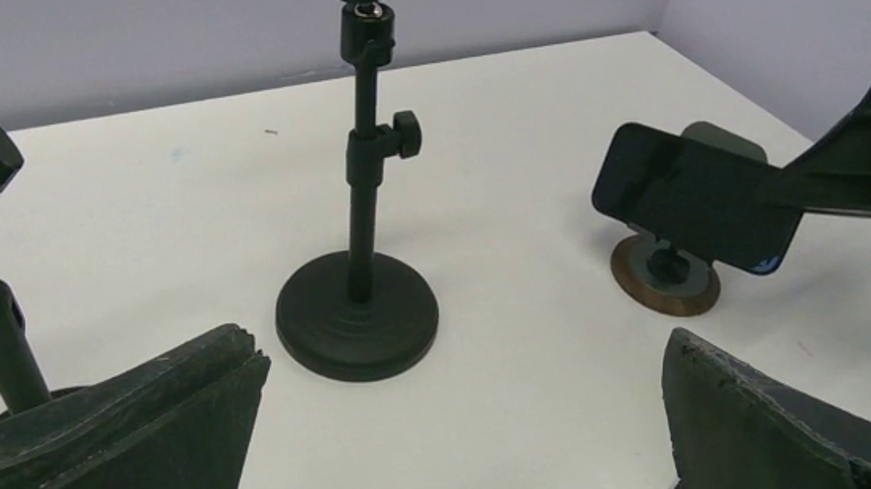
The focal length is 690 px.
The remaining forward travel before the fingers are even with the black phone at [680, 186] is 11 inches.
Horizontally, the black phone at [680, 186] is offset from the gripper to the right.
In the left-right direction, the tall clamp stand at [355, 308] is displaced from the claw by 3 inches left.
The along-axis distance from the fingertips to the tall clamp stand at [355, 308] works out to 7 inches.
